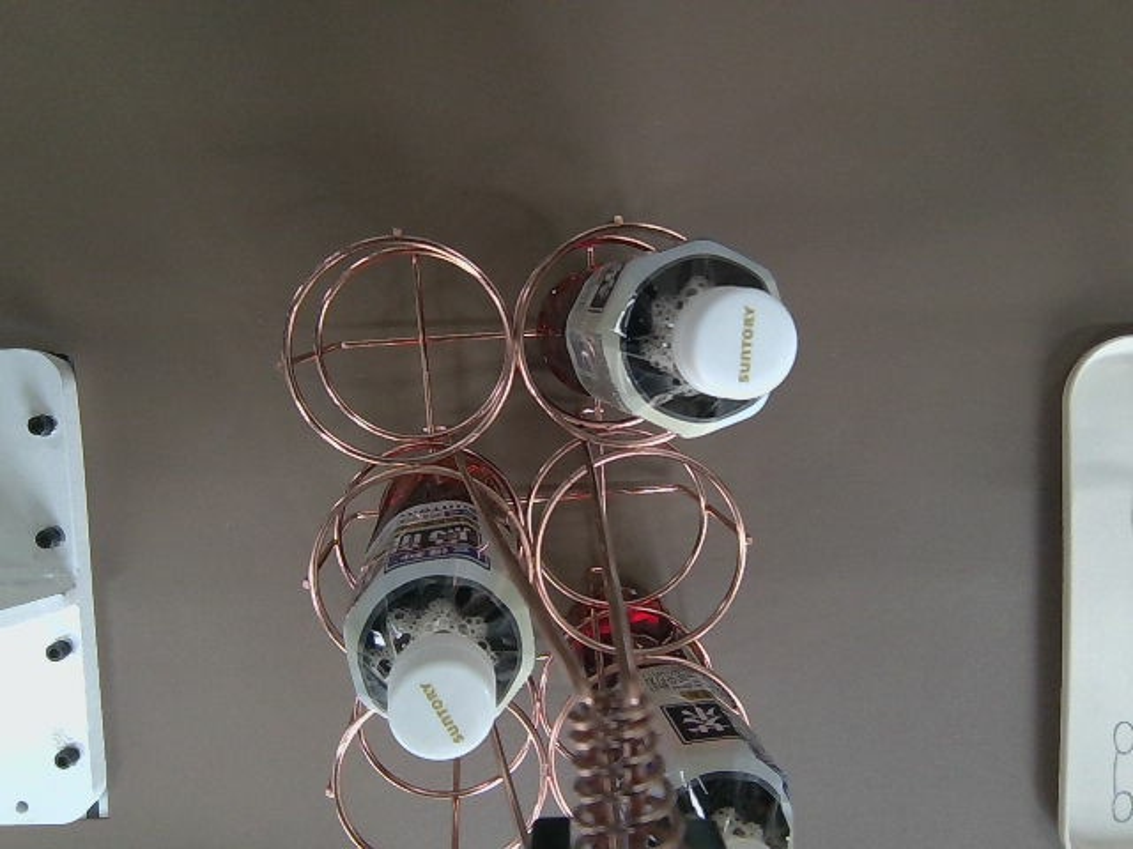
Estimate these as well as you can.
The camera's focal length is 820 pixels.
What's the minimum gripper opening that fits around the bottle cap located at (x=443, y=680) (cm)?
2.9
